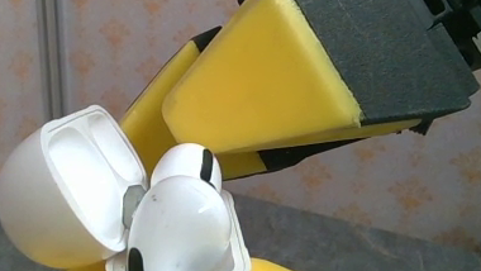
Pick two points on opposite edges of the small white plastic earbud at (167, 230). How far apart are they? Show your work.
Physical span ≈ 1.4 cm
Endpoints: (131, 230), (231, 230)
Apparent span = 231 - 131 = 100 px
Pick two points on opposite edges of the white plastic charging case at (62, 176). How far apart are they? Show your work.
Physical span ≈ 1.9 cm
Endpoints: (39, 130), (104, 259)
Apparent span = √((104 - 39)² + (259 - 130)²) = 144 px
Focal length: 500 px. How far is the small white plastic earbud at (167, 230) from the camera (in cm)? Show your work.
Depth = focal length × physical span / apparent span = 500 × 1.4 / 100 = 7.0 cm
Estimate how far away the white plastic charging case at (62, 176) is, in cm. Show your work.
Depth = focal length × physical span / apparent span = 500 × 1.9 / 144 = 6.6 cm
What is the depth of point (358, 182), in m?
0.741
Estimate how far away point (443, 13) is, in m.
0.128
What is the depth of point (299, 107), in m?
0.103
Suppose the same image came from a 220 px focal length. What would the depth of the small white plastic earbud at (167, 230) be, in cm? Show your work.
Depth = focal length × physical span / apparent span = 220 × 1.4 / 100 = 3.1 cm
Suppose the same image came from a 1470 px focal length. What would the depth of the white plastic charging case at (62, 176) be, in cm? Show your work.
Depth = focal length × physical span / apparent span = 1470 × 1.9 / 144 = 19.4 cm
